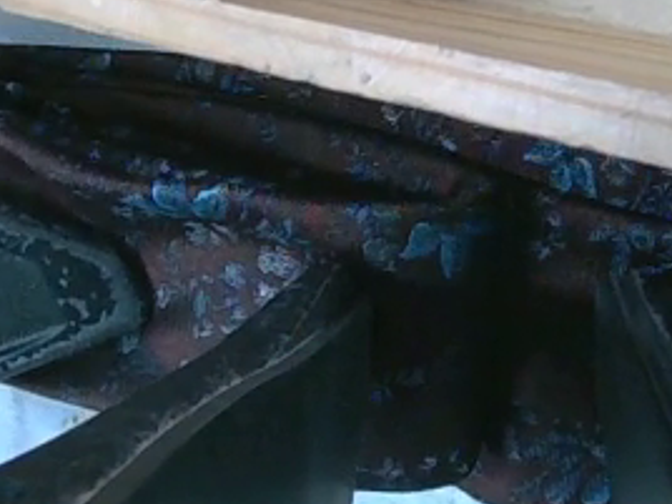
* **the surface at (66, 332)/the surface at (618, 1) farther from lens:** The surface at (66, 332).
* **more distant of the surface at (542, 51) / the surface at (430, 470):** The surface at (430, 470).
* **estimated depth of the surface at (457, 89):** 106 mm.
* **depth at the surface at (297, 209):** 147 mm.
* **estimated depth of the surface at (229, 146):** 162 mm.
